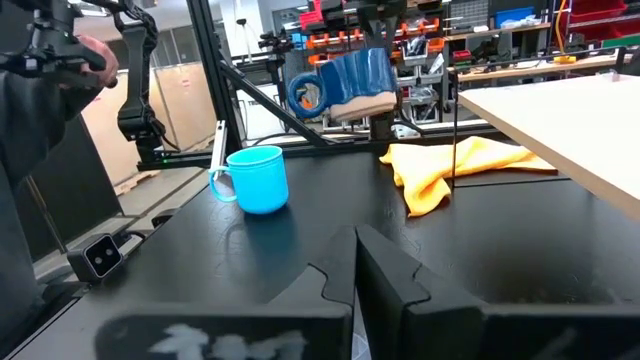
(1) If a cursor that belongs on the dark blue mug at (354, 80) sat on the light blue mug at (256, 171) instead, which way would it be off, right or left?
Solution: Left.
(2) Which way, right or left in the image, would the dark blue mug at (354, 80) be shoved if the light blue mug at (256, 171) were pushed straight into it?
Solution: Right.
